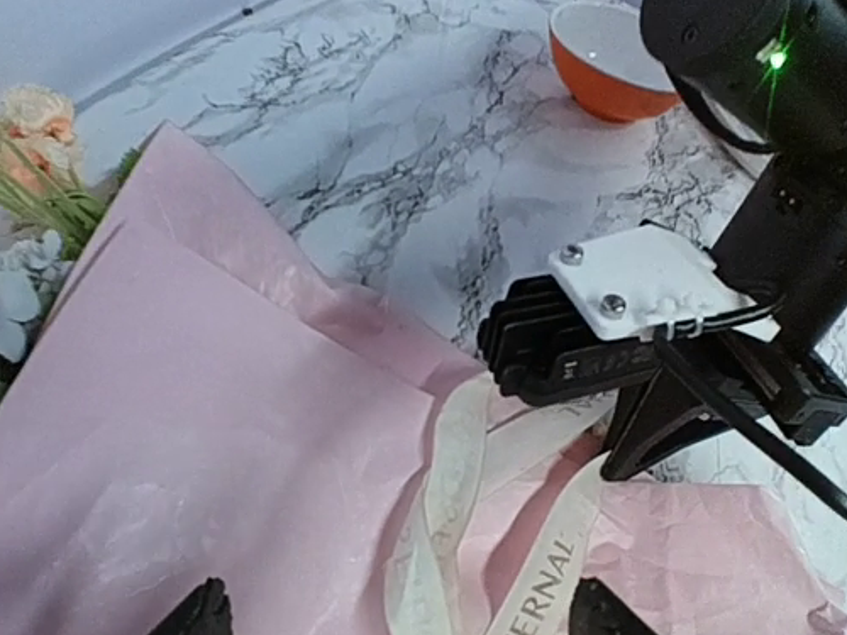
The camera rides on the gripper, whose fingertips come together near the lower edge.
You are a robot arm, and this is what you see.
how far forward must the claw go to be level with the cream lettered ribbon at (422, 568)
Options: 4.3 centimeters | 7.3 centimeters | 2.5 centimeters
7.3 centimeters
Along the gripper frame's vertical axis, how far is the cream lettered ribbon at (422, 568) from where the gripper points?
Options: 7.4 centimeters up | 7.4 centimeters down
7.4 centimeters down
